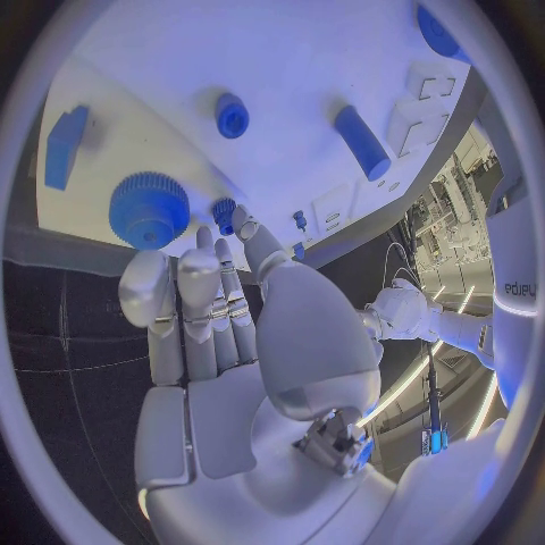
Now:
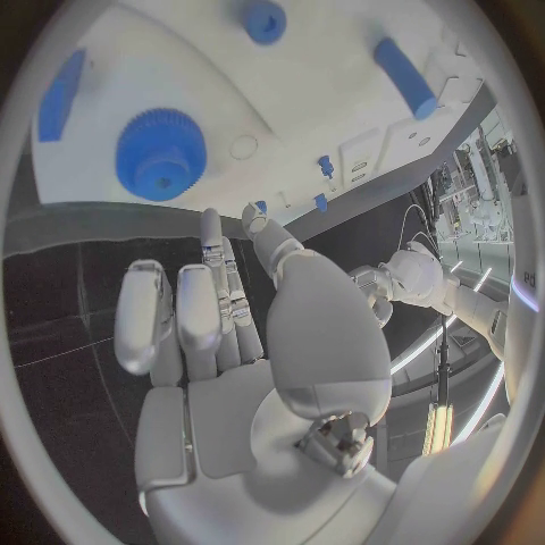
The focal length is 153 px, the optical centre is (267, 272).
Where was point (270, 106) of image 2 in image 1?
[244, 175]
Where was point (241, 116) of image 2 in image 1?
[220, 182]
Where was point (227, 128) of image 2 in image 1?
[208, 192]
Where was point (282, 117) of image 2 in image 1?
[255, 184]
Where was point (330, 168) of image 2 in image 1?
[304, 222]
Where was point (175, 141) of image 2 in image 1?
[162, 203]
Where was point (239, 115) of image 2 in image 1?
[218, 181]
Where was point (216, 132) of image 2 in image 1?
[198, 194]
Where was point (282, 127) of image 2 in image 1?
[256, 192]
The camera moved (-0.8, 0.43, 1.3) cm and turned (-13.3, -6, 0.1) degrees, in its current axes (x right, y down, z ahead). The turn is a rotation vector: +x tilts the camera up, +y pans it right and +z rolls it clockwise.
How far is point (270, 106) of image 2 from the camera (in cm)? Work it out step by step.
In image 1: (244, 175)
Lens distortion: too large to triangulate
Depth by eye ≈ 7.0 cm
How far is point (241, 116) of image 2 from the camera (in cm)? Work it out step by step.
In image 1: (220, 182)
Lens distortion: too large to triangulate
Depth by eye ≈ 7.9 cm
